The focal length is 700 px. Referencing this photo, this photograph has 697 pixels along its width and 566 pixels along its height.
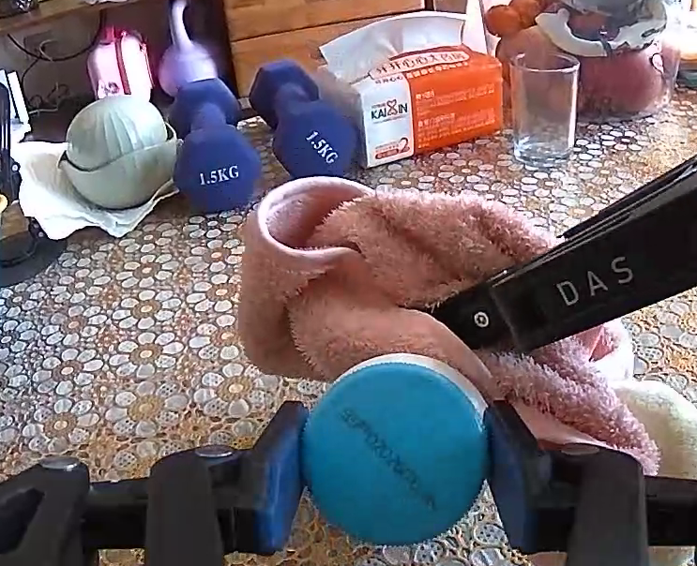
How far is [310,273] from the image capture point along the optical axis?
0.217 metres

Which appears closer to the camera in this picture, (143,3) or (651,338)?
(651,338)

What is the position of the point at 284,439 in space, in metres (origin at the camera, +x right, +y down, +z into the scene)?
(-0.011, 0.027, 0.119)

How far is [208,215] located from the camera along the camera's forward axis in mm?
519

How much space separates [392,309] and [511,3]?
19.74 inches

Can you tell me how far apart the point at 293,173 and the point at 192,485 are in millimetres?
451

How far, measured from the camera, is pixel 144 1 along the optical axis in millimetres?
1642

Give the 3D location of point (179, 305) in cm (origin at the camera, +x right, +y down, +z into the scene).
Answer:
(-10.4, 1.5, 42.6)

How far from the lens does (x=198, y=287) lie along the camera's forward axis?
0.439m

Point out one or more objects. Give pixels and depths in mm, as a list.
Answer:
- desk [123,375]: 375 mm
- blue-capped container [392,447]: 122 mm

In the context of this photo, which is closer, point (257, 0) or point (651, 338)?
point (651, 338)

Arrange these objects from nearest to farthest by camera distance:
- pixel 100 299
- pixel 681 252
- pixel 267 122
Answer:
1. pixel 681 252
2. pixel 100 299
3. pixel 267 122

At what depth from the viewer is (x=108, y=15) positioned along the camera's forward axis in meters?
1.704

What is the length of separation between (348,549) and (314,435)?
0.165 metres

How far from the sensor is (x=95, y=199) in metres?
0.520

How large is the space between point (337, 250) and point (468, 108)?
0.376 metres

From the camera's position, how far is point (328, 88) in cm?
56.7

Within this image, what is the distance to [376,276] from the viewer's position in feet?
0.699
